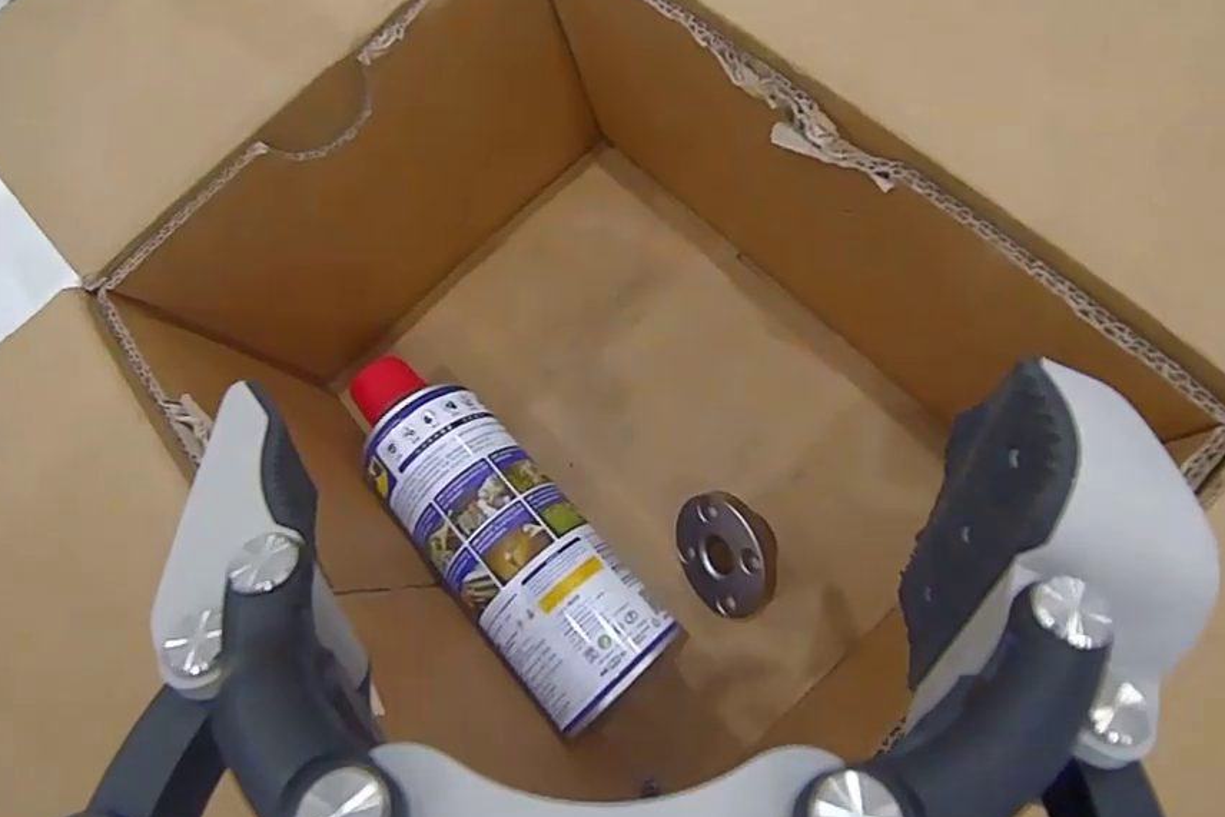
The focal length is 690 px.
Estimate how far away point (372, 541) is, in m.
0.285
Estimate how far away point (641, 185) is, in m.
0.399
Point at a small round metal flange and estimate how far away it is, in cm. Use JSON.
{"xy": [724, 555], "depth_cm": 30.5}
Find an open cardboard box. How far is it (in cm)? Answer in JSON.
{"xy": [998, 25], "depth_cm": 20.5}
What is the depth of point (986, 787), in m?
0.062
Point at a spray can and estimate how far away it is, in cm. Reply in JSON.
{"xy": [518, 558], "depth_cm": 28.4}
